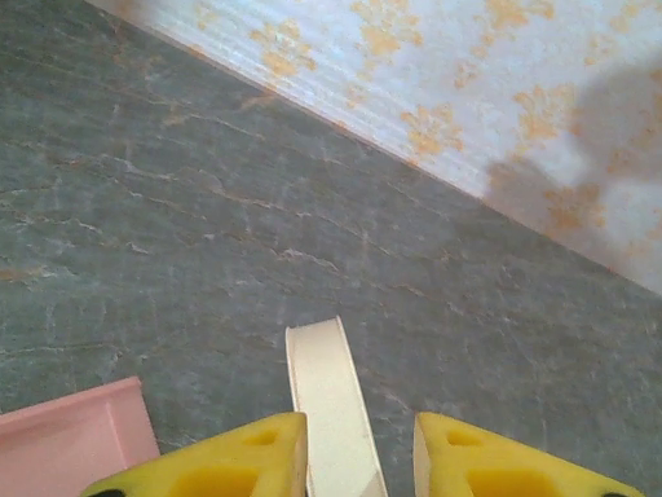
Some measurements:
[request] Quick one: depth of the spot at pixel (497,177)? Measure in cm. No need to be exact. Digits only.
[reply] 43
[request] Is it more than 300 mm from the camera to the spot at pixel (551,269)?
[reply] yep
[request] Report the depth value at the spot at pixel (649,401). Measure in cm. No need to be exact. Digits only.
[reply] 37
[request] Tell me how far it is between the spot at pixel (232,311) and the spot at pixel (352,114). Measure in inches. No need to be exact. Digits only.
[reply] 9
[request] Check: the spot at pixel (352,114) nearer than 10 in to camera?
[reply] nope
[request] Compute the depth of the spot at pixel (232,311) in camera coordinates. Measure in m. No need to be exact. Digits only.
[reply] 0.30
